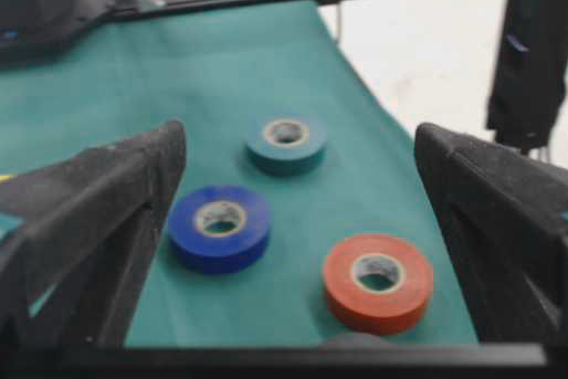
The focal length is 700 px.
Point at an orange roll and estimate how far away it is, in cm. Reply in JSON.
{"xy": [377, 303], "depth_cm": 46.2}
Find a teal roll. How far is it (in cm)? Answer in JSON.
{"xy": [285, 158], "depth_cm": 58.5}
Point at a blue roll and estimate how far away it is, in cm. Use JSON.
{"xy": [220, 246], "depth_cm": 49.8}
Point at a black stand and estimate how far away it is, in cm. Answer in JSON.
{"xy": [535, 37], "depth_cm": 40.1}
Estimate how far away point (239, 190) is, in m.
0.548
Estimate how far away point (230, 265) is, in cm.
49.9
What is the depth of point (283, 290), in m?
0.493
